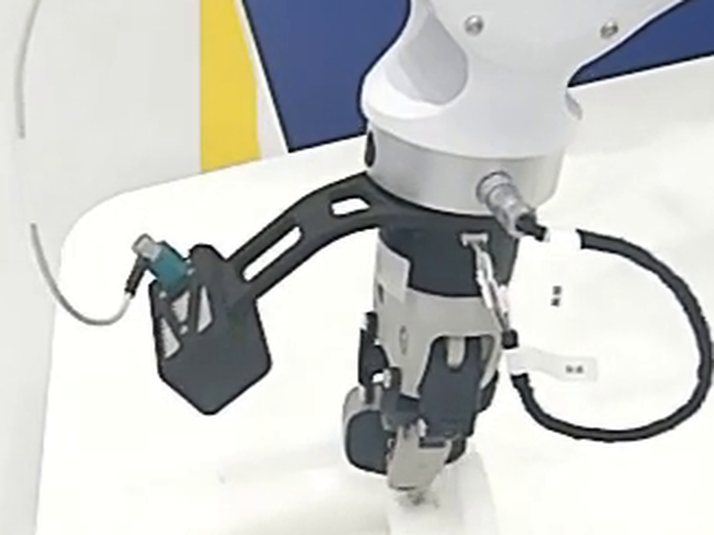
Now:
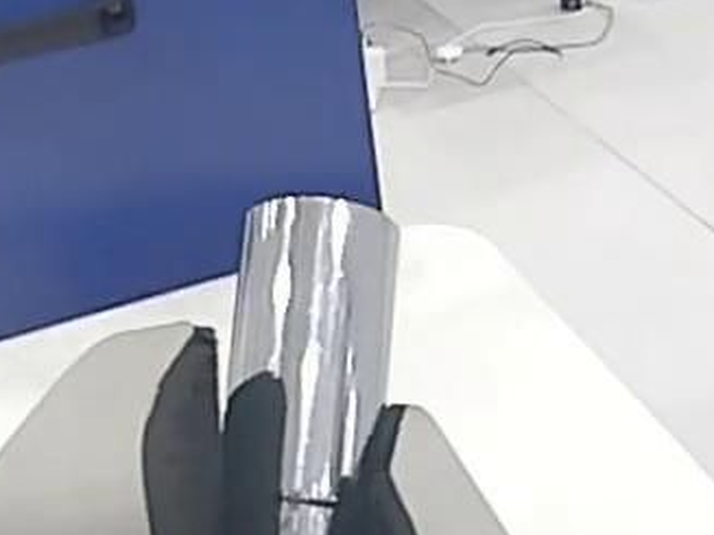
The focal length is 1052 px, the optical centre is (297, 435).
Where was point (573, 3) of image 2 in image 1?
out of view
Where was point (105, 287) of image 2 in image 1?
hidden
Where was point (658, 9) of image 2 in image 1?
out of view
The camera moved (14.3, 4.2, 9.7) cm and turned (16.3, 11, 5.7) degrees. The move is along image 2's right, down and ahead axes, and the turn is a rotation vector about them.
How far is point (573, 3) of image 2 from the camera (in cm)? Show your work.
In image 1: out of view, so can't triangulate
Depth ≈ 257.5 cm
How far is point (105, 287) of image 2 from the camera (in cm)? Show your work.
In image 1: hidden, so can't triangulate
Depth ≈ 71.6 cm
